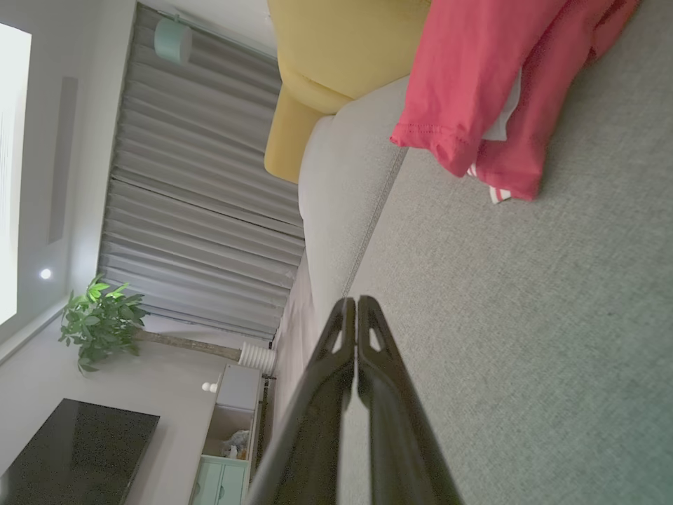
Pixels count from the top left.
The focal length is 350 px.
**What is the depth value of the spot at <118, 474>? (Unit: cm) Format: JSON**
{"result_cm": 219.9}

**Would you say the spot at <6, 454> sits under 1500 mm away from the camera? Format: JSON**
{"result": false}

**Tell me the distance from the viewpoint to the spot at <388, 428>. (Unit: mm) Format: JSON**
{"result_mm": 61}

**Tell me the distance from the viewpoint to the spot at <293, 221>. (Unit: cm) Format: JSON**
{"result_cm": 396.4}

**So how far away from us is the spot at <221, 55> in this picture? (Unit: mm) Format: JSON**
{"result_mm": 3421}

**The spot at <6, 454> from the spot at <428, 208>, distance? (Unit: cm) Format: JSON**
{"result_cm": 323.4}

